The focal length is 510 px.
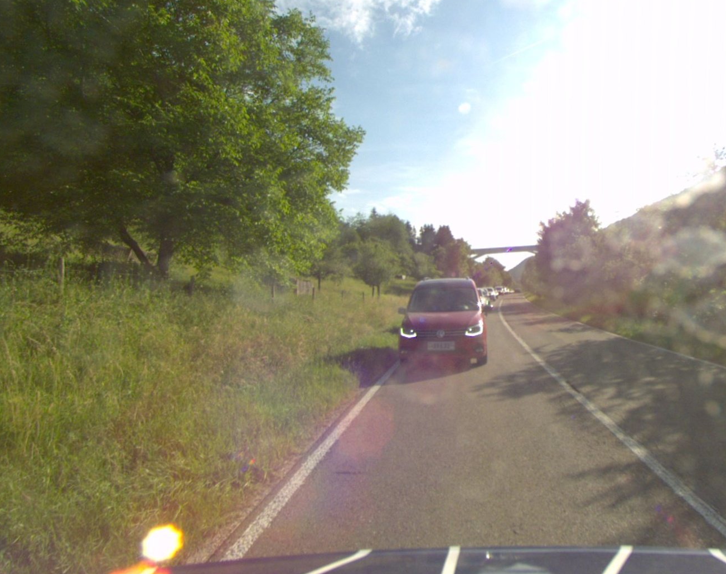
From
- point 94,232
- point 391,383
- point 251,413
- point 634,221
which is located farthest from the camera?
point 634,221

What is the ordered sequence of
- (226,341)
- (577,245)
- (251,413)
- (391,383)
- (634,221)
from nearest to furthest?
(251,413)
(391,383)
(226,341)
(634,221)
(577,245)

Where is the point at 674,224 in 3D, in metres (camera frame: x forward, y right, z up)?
(14.42, 9.81, 1.96)

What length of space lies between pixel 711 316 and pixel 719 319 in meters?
0.53

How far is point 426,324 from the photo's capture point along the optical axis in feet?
32.1

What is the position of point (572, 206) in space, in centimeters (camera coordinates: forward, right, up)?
(4042, 1791, 683)

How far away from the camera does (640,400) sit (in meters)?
6.49

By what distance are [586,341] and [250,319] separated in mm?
9026

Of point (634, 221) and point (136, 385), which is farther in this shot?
point (634, 221)

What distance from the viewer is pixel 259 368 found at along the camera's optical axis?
9422 millimetres

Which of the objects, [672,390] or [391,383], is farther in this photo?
[391,383]

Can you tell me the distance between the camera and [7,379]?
658cm

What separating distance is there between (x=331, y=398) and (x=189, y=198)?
9707mm

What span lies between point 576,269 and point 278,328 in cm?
2503

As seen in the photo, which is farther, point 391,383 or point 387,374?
point 387,374

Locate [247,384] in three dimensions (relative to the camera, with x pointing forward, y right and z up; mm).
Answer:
(7751, -1554, -1409)

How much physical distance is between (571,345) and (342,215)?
806cm

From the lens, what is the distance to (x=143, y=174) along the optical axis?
54.8ft

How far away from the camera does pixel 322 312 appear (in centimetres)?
1917

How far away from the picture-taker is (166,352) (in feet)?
29.3

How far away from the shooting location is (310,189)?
15.8 meters

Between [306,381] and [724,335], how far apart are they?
13.0 meters

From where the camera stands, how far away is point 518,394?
747cm
